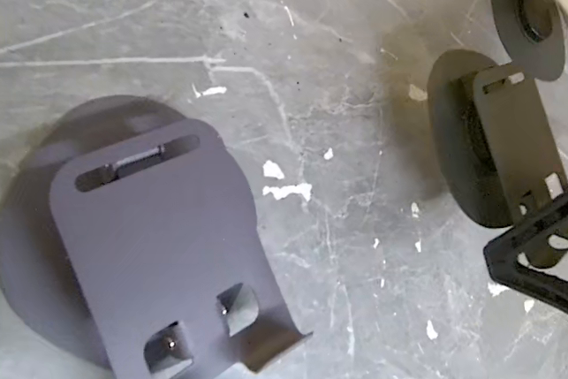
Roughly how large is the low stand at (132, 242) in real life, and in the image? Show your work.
Physical span: about 9.1 cm
Edge pixels: (46, 135), (232, 366)
Span in pixels = sqrt((232 - 46)^2 + (366 - 135)^2) = 297 px
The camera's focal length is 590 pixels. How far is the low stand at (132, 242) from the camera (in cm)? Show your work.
Distance = focal length * physical span / span in pixels = 590 * 9.1 / 297 = 18.1 cm
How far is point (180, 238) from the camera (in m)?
0.190
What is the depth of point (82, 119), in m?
0.195
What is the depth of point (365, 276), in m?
0.260
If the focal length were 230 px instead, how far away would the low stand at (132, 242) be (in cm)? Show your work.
Distance = focal length * physical span / span in pixels = 230 * 9.1 / 297 = 7.0 cm
